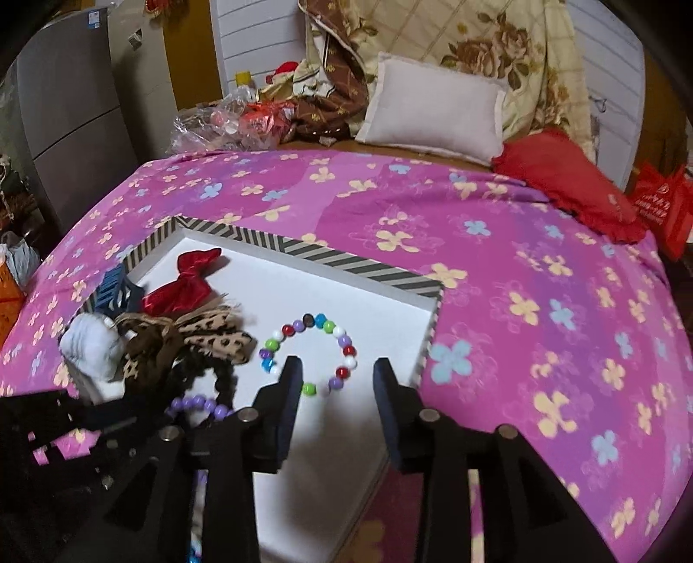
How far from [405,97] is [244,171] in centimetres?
50.6

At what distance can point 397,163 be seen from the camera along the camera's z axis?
1.453 ft

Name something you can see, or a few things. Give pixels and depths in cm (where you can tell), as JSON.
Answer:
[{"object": "multicolour bead bracelet", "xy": [342, 342]}, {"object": "pink flowered bedspread", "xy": [519, 269], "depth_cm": 24.7}]

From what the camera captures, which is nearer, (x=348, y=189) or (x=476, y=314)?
(x=476, y=314)

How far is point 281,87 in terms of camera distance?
0.69 meters

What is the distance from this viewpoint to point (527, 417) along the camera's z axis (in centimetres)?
14.5

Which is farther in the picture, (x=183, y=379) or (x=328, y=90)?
(x=328, y=90)

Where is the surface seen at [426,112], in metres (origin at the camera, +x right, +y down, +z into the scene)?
(0.248, -0.493, 0.555)

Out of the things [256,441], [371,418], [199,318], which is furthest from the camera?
[199,318]

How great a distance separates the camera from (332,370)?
7.33 inches

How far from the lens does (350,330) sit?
20.8 cm

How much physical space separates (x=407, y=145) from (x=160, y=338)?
695mm

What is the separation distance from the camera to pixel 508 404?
0.15 metres

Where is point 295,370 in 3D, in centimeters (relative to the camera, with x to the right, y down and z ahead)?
(-1.7, 3.2, 11.1)

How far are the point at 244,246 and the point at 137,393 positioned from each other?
0.18 metres

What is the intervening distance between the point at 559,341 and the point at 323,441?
22.8 centimetres

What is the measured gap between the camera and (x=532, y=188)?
13.92 inches

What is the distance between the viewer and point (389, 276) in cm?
21.0
